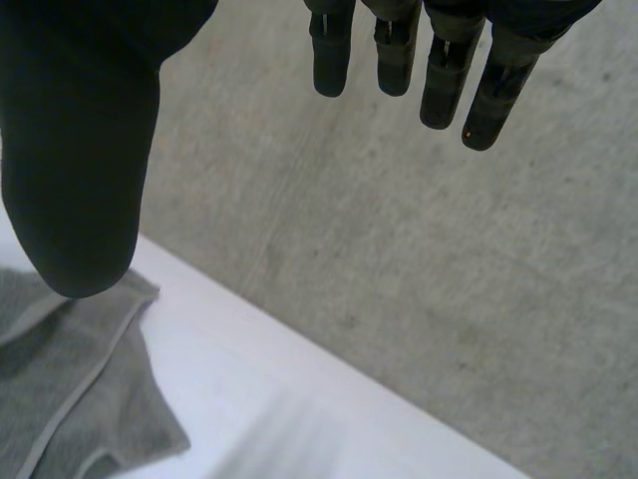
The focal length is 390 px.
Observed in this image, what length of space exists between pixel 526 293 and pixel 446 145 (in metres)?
0.271

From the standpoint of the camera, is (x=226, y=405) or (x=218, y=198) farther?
(x=218, y=198)

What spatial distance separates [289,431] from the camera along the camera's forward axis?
51.7cm

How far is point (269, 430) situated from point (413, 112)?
0.526m

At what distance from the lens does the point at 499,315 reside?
0.637 metres

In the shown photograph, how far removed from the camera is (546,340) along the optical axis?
62.0cm

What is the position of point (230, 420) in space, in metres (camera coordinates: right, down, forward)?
(-0.106, 0.230, 0.487)

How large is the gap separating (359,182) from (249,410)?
0.400 m

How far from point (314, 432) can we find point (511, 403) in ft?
1.124

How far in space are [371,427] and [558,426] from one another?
1.013 feet

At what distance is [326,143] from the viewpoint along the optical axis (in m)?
0.696

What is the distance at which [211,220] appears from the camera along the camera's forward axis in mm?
777

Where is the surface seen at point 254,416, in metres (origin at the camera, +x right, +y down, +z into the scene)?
(-0.079, 0.236, 0.512)

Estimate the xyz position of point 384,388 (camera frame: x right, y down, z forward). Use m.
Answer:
(0.122, 0.269, 0.693)

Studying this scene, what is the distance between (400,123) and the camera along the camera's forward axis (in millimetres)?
656

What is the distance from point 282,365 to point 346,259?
0.693 feet

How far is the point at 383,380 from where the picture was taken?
70.1 cm

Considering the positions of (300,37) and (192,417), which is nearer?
(192,417)

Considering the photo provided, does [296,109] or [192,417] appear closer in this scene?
[192,417]

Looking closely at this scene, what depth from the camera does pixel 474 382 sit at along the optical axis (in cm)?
65.7

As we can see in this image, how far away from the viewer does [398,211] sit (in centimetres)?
66.9
